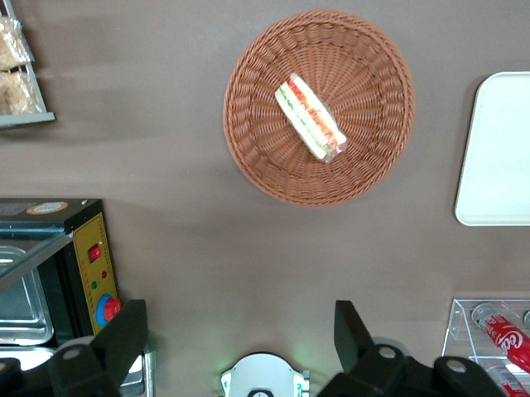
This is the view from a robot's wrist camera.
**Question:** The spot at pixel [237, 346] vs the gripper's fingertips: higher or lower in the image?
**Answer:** Lower.

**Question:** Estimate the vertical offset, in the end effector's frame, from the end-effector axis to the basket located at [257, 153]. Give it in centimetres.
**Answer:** 7.1 centimetres up.

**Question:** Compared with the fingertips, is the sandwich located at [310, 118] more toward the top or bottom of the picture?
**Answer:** Top.

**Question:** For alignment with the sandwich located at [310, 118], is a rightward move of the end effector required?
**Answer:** Yes.

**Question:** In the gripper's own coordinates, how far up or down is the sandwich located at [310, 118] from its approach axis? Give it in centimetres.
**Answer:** 12.2 centimetres up.

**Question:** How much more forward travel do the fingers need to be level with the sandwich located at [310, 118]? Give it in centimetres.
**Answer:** Approx. 32.0 centimetres.

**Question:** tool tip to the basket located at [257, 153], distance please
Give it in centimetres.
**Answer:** Approx. 41.3 centimetres.

